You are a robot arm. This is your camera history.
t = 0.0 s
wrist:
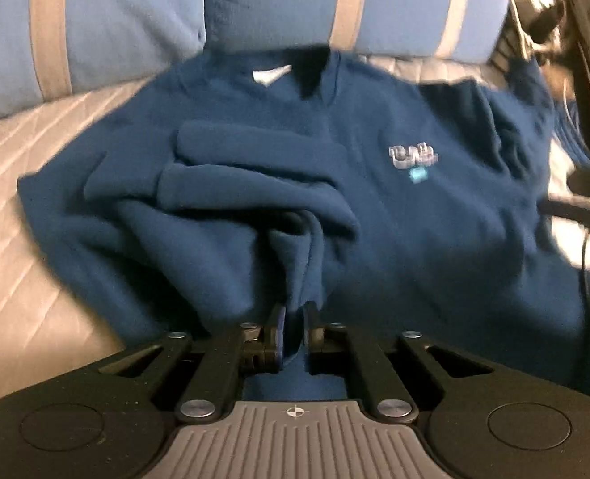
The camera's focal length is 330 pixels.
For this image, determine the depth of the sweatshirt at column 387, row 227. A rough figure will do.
257 mm
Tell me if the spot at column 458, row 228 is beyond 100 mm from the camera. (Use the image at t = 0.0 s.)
yes
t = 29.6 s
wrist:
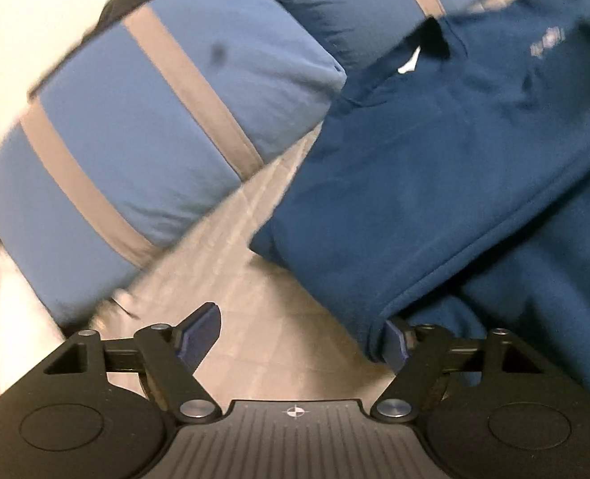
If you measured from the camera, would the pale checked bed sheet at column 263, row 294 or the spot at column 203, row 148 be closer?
the pale checked bed sheet at column 263, row 294
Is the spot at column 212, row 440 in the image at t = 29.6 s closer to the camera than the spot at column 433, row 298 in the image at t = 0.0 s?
yes
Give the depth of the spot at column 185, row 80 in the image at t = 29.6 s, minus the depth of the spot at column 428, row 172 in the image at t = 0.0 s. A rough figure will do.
62 mm
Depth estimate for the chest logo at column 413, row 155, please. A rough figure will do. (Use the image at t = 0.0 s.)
312 mm
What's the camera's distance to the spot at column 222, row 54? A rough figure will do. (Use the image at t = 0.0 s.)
314 mm
